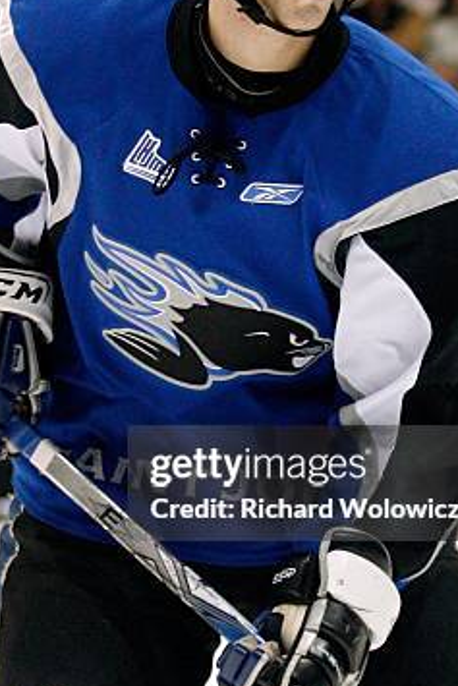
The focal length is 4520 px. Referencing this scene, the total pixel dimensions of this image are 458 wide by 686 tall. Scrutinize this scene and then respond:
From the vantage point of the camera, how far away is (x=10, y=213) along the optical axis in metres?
4.60

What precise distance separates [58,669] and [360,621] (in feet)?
0.98

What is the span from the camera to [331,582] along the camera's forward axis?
13.4 feet

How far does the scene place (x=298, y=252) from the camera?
4.24 m

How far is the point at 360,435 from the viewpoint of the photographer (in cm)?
419

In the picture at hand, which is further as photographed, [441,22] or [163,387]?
[441,22]

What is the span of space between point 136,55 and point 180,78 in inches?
2.3

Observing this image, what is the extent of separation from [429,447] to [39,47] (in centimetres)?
59

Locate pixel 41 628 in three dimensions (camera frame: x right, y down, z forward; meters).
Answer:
(-0.18, 0.27, 4.23)

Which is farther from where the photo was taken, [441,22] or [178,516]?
[441,22]

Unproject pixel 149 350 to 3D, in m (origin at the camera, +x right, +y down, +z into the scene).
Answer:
(-0.08, 0.01, 4.39)

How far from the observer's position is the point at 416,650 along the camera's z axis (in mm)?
4270

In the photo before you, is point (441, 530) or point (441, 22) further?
point (441, 22)

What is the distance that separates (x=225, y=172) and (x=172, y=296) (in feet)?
0.49

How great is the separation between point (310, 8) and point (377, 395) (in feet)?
1.20

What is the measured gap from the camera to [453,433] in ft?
13.8

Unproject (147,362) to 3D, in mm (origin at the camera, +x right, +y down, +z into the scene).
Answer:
(-79, 19, 4399)

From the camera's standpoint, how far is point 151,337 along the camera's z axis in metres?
4.38

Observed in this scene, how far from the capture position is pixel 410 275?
4156 mm

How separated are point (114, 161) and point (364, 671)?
538mm

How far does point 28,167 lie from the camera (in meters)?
4.45
